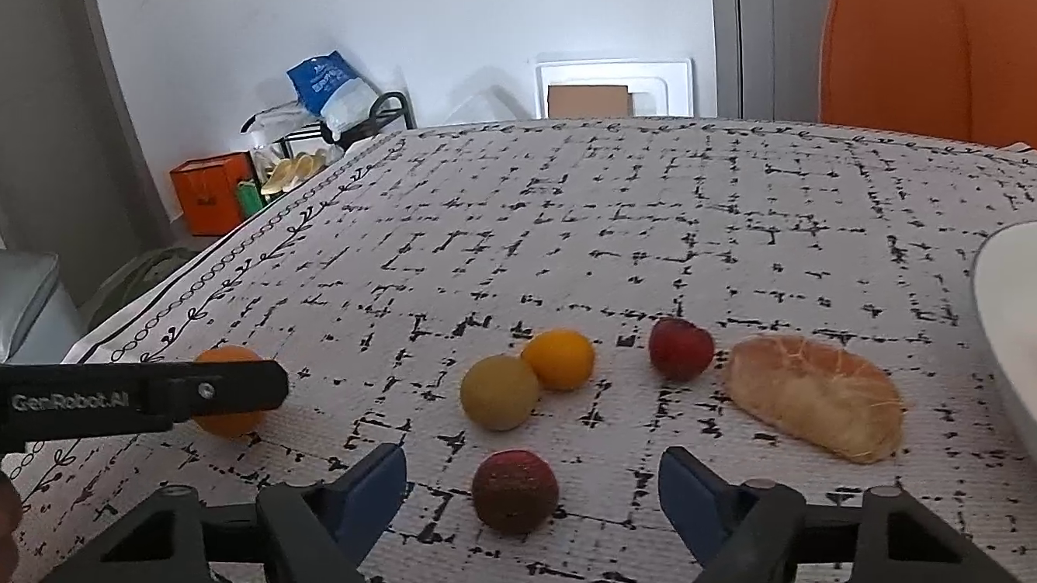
Checking: how far is the small orange fruit at (559, 359) from the yellow-green round fruit at (499, 392)? I need it in centimetres.
3
Not the pixel distance, the real one: how far is the dark red round fruit at (515, 491) from the white plate at (1019, 301)? I need it in centimetres.
22
